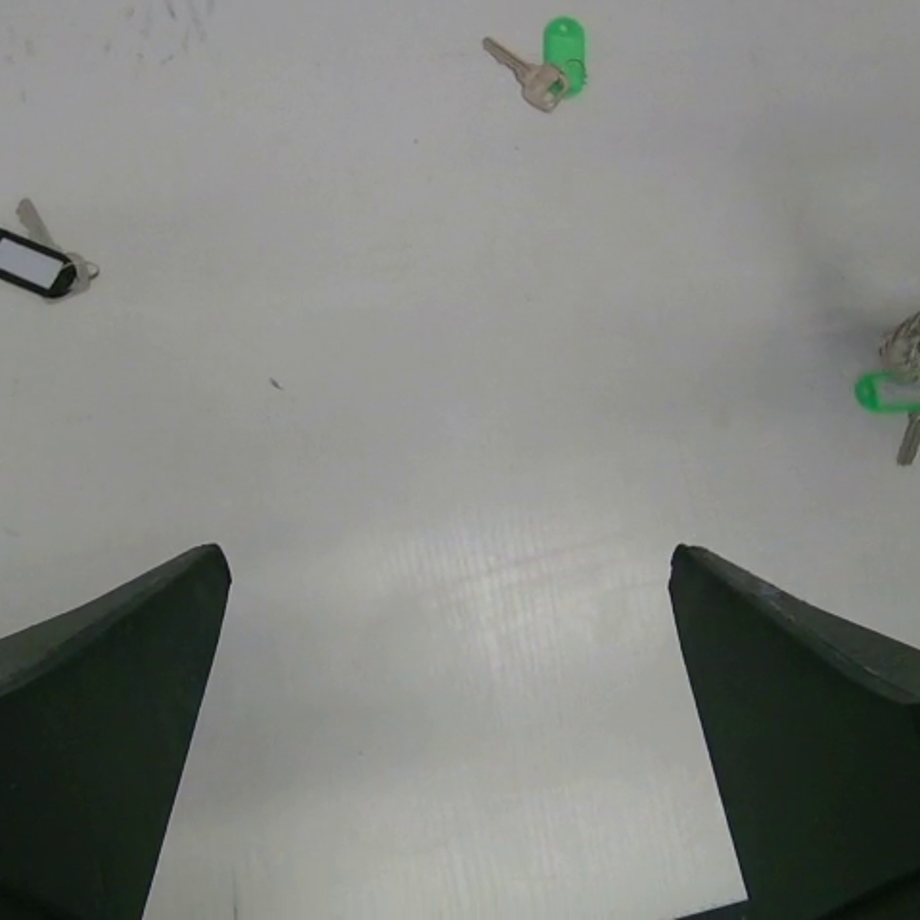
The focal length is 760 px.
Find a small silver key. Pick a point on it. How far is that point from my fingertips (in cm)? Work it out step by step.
Where the fingertips would meet: at (446, 558), depth ≈ 14.9 cm
Small silver key: at (547, 85), depth ≈ 40.4 cm
Forward = object depth - fingertip depth = 40.4 - 14.9 = 25.5 cm
Right of the fingertips ≈ 5.1 cm
Down from the fingertips ≈ -22.6 cm
Total distance = √(forward² + right² + down²) = √(25.5² + 5.1² + (-22.6)²) = 34.5 cm
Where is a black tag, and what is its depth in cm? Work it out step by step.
Location: (0, 253)
Opposite edges: (13, 285), (31, 240)
Apparent span = √((31 - 13)² + (285 - 240)²) = 48 px
True span ≈ 2.2 cm
Depth = focal length × true span / apparent span = 760 × 2.2 / 48 = 34.8 cm
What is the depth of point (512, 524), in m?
0.361
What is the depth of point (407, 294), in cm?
37.2
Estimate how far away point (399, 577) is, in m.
0.347
